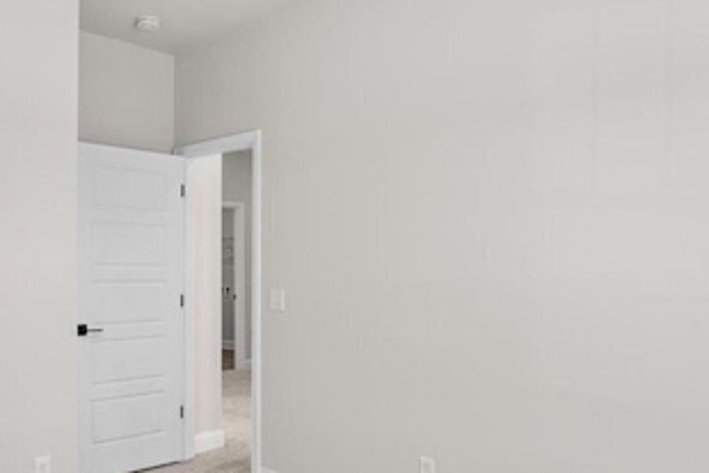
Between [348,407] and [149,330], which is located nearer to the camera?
[348,407]

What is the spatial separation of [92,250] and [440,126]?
7.65ft

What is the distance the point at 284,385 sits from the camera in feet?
13.5

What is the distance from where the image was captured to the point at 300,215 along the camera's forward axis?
13.3ft

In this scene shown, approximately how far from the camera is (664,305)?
2.68 meters

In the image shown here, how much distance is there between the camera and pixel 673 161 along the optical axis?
2.68m

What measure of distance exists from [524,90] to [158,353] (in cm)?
293

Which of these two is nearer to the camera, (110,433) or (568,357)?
(568,357)

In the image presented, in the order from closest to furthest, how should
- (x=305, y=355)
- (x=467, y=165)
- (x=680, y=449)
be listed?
(x=680, y=449)
(x=467, y=165)
(x=305, y=355)

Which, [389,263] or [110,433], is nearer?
[389,263]

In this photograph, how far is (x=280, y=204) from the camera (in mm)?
4182

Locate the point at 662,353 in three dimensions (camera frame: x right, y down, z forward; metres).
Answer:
(1.15, 0.45, 2.67)

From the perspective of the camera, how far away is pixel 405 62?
11.8 ft

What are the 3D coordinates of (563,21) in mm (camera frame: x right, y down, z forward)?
(862, -885, 3019)

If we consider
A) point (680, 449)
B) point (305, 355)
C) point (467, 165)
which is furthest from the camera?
point (305, 355)

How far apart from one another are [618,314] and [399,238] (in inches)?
45.8

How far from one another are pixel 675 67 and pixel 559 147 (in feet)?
1.68

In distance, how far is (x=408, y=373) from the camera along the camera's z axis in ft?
11.5

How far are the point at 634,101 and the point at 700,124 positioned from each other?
0.27m

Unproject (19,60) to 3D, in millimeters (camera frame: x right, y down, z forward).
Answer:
(-1645, -856, 3384)

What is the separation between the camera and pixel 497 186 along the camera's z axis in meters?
3.19

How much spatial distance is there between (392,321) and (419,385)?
36 centimetres

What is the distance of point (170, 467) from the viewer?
4.60 m
